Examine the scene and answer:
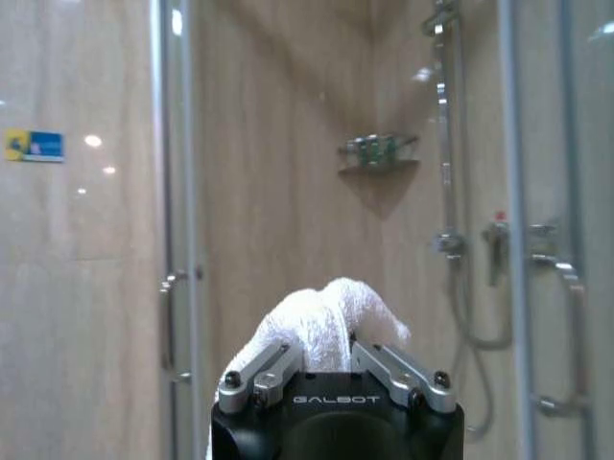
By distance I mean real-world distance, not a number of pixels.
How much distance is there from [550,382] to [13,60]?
142.4 centimetres

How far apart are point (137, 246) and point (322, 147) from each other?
2.174ft

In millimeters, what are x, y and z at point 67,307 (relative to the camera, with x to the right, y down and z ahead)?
(-643, 149, 808)

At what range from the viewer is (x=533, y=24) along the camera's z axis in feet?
2.405

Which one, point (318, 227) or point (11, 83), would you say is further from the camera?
point (318, 227)

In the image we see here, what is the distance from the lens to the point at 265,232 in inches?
41.29

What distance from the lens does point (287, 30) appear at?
1115mm

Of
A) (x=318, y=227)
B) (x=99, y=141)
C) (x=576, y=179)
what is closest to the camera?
(x=576, y=179)

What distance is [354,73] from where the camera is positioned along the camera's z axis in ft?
4.040

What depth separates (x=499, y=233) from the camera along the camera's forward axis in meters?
0.808

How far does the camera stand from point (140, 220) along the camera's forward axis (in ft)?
2.914

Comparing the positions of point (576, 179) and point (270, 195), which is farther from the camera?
point (270, 195)

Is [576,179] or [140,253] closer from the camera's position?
[576,179]

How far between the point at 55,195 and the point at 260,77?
2.129 feet

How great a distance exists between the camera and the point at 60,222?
810 millimetres

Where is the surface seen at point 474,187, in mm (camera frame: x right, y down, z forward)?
(454, -94, 874)

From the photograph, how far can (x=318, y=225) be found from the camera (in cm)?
113.6

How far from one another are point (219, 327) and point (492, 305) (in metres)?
0.786

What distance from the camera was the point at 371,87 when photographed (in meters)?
1.260

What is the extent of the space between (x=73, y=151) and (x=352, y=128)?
90.1 centimetres

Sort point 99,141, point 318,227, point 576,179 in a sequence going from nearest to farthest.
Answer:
point 576,179 < point 99,141 < point 318,227

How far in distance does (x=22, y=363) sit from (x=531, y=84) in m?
1.344

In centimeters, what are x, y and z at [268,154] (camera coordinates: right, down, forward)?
(-15.1, -19.9, 106.7)
